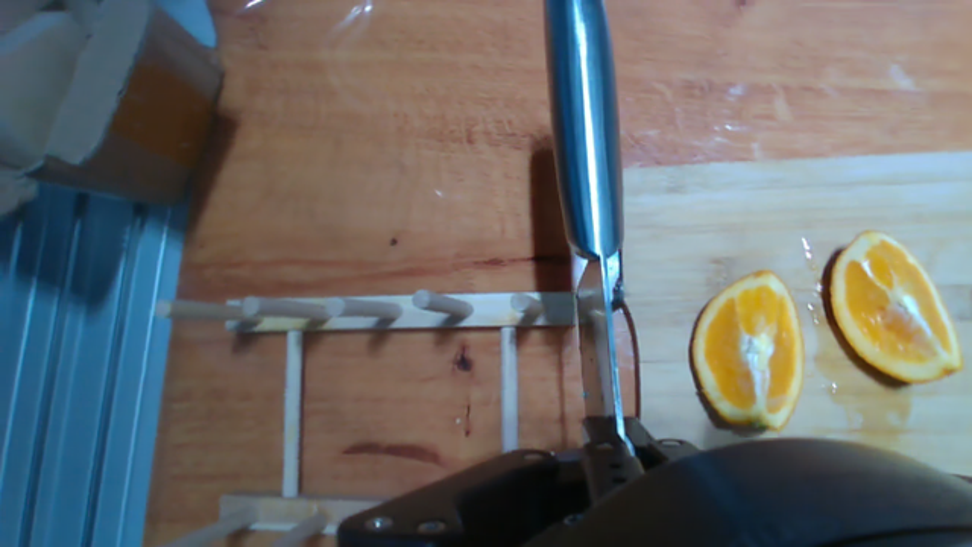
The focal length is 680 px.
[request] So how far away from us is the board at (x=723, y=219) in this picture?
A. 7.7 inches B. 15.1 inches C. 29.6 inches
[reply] B.
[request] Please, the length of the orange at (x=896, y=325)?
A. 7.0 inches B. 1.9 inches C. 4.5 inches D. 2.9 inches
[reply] D.
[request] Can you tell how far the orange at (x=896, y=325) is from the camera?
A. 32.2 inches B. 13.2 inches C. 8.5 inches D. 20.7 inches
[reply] B.
